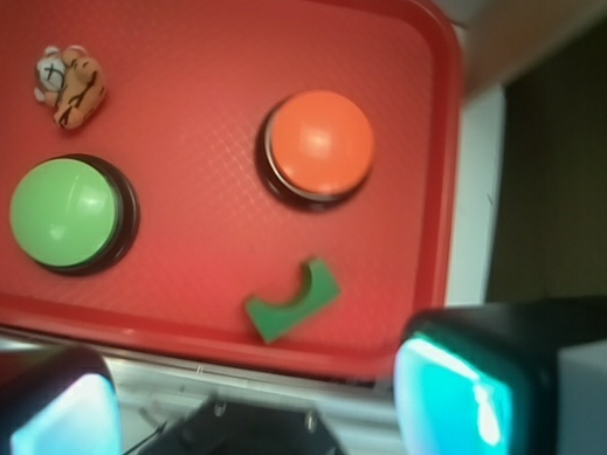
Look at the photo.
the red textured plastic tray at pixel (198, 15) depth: 11.3 in
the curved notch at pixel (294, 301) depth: 10.9 in
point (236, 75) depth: 11.4 in
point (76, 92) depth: 9.6 in
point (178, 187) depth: 10.8 in
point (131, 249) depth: 10.4 in
